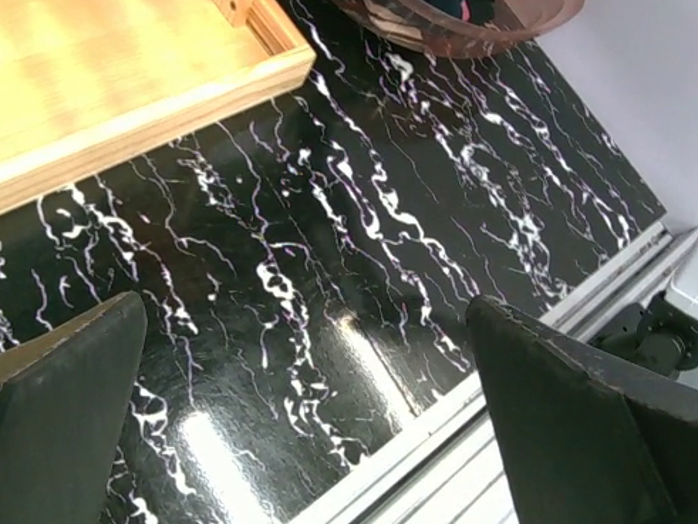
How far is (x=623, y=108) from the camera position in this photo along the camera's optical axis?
0.804m

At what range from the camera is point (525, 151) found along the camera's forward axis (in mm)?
732

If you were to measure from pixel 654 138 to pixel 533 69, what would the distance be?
19.4cm

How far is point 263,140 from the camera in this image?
580 millimetres

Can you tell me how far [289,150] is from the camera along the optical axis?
1.930 feet

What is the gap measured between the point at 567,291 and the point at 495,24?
0.390 metres

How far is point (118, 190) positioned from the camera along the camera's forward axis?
0.499m

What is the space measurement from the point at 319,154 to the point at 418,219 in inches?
5.21

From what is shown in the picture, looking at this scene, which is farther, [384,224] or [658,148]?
[658,148]

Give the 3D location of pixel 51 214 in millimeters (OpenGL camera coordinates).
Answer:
(-260, 42, -467)

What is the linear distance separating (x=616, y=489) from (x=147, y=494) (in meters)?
0.418

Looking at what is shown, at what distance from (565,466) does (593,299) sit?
0.638 m

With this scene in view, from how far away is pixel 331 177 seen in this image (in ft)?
1.960

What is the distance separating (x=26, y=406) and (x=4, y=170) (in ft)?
1.337

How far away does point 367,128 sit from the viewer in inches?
25.27

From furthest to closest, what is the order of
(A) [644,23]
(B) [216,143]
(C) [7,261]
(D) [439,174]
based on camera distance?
(A) [644,23]
(D) [439,174]
(B) [216,143]
(C) [7,261]

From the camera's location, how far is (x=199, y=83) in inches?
22.33

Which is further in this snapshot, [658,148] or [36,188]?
[658,148]

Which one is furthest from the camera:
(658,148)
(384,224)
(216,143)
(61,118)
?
(658,148)

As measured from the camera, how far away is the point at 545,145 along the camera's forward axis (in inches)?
29.60

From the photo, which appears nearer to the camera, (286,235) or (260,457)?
(260,457)

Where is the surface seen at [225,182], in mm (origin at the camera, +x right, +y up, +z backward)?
(-124, 79, -545)

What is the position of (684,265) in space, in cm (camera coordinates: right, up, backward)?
(29.7, -0.3, -50.5)
